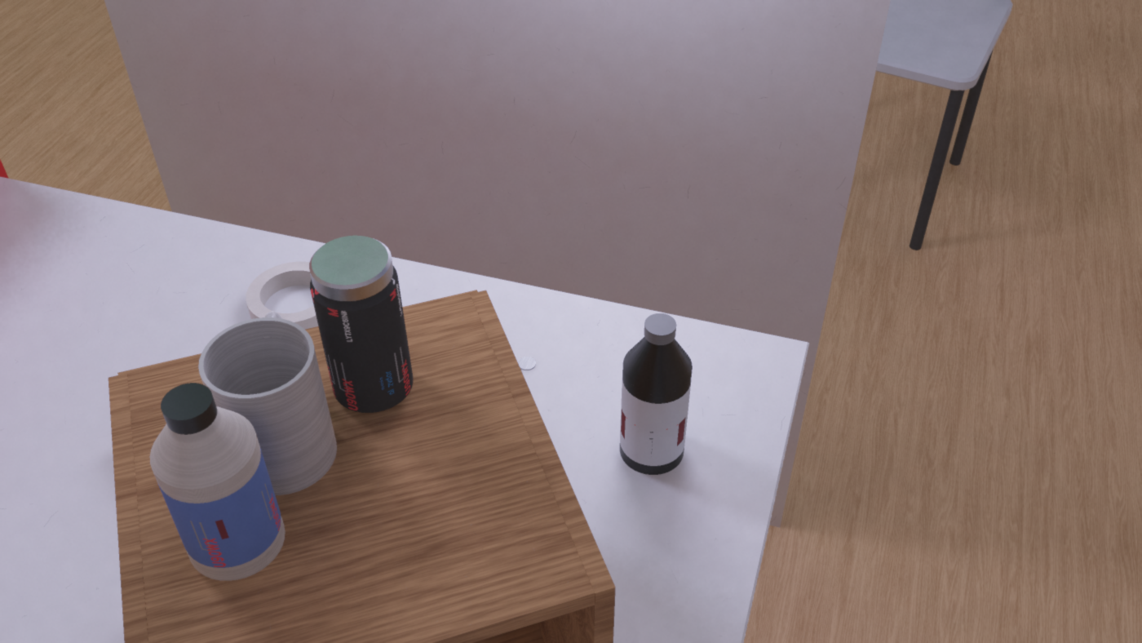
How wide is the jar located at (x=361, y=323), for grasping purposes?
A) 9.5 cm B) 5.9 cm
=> B
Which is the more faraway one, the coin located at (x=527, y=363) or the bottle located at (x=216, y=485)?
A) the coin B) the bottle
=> A
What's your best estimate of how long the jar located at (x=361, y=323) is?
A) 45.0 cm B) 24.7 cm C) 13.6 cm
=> C
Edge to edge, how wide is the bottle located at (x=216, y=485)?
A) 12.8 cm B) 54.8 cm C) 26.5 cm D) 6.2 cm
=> D
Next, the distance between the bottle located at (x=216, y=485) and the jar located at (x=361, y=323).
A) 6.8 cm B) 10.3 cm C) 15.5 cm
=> C
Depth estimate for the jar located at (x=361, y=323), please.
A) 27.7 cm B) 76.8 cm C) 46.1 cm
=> B
